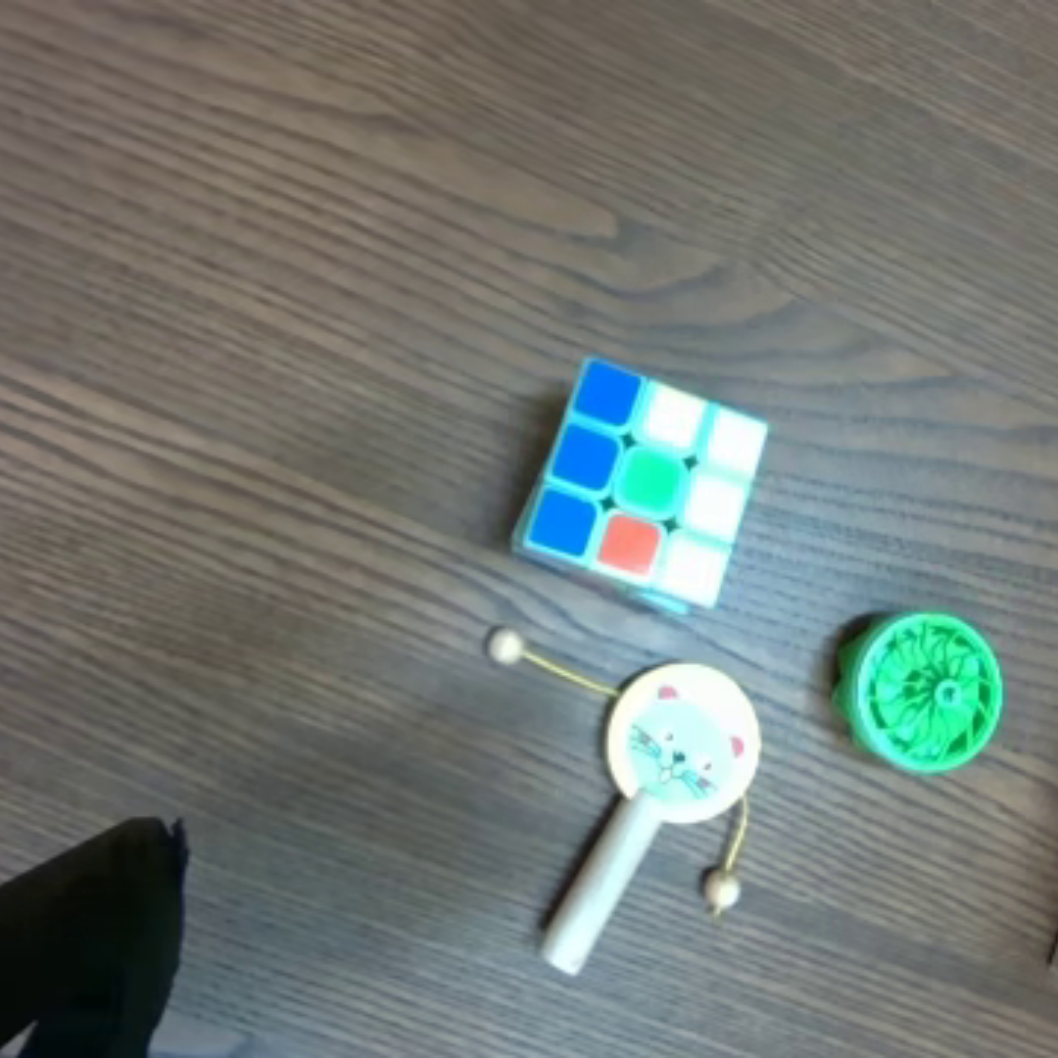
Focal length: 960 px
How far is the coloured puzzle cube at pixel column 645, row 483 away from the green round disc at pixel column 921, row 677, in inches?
Close to 5 inches.
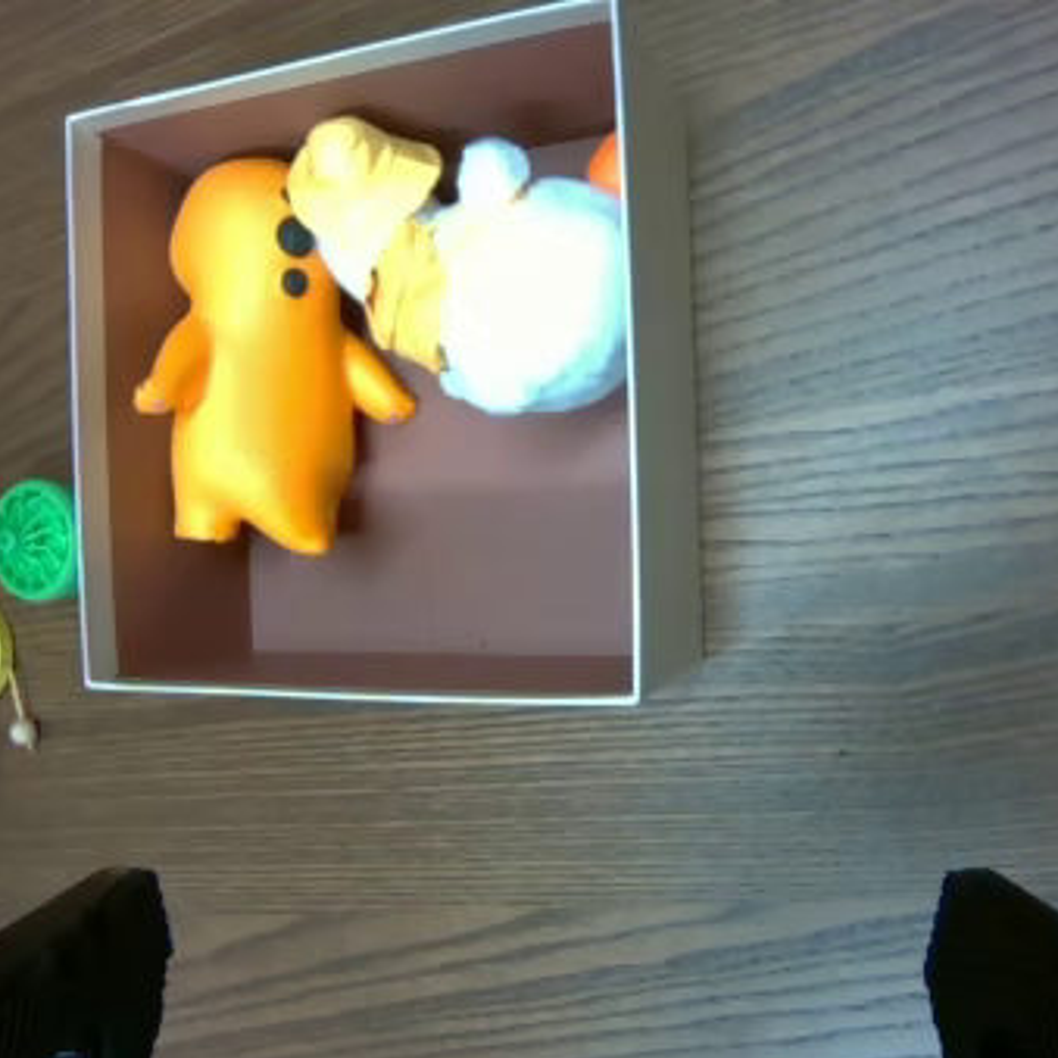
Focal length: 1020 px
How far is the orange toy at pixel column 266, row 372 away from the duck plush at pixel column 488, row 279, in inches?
Close to 4 inches.
